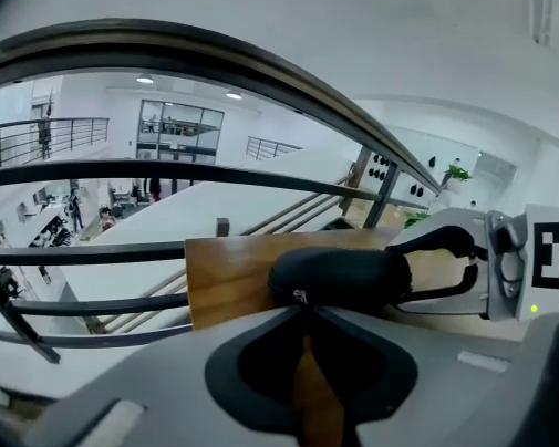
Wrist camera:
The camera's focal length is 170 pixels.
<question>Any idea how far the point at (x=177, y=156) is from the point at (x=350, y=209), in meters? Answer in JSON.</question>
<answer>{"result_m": 5.20}</answer>
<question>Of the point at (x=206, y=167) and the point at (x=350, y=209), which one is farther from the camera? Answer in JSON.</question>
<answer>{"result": "point at (x=350, y=209)"}</answer>
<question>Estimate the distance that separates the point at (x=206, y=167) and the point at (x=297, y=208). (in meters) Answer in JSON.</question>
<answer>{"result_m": 2.00}</answer>
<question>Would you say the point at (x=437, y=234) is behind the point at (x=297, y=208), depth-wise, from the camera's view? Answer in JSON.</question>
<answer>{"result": false}</answer>
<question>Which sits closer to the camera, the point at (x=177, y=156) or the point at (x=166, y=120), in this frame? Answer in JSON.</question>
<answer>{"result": "point at (x=166, y=120)"}</answer>
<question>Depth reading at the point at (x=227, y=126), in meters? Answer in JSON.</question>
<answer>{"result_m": 4.79}</answer>
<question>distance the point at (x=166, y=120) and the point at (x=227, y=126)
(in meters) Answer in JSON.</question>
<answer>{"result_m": 1.84}</answer>
